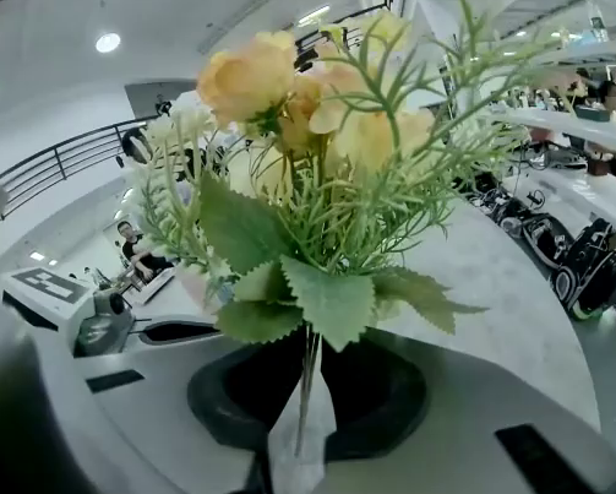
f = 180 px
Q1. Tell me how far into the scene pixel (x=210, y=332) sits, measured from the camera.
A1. 14.9cm from the camera.

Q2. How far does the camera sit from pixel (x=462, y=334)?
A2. About 15.8cm from the camera.

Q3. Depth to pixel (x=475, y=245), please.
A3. About 23.5cm.

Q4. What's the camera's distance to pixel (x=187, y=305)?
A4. I'd say 45.5cm.

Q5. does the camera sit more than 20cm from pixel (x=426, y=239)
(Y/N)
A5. Y

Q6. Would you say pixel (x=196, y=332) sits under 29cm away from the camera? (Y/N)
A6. Y

